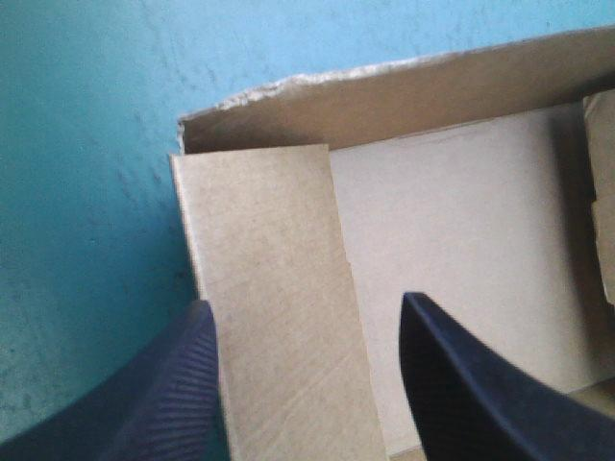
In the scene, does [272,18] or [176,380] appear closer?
[176,380]

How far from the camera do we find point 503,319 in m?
0.284

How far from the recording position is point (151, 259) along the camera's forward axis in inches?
9.48

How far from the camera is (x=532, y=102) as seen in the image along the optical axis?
0.263m

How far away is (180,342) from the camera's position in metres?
0.093

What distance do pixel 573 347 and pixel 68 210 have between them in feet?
0.977

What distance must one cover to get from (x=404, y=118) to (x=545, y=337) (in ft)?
0.560

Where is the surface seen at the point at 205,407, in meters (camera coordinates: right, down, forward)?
(-0.021, 0.044, 0.104)

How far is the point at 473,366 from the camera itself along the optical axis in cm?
8.2

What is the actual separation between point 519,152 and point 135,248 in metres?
0.225

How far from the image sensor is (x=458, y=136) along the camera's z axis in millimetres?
278

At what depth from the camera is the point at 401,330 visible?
11.7 cm

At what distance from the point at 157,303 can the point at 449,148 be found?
182mm

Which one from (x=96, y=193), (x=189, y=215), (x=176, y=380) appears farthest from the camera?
(x=96, y=193)

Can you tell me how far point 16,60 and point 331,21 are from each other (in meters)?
0.158

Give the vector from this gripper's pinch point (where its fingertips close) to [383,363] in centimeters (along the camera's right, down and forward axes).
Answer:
(4.3, 5.6, 14.6)

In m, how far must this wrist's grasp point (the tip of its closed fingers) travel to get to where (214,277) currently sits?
0.029

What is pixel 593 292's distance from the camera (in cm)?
29.8

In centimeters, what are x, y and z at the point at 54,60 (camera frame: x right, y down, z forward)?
(-11.9, -7.0, 23.0)

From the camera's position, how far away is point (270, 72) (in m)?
0.255

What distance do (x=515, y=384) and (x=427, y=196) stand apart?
20.3 centimetres

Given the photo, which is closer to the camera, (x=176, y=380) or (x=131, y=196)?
(x=176, y=380)

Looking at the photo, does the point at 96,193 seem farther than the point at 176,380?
Yes

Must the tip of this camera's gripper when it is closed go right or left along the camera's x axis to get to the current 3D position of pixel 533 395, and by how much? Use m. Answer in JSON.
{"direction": "right", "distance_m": 0.033}

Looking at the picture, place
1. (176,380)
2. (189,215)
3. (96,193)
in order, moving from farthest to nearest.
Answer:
(96,193) → (189,215) → (176,380)

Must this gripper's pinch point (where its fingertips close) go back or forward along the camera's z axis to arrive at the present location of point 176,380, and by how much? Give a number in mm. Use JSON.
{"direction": "back", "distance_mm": 34}

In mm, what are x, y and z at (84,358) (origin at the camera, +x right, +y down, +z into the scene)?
(-108, 75, 236)
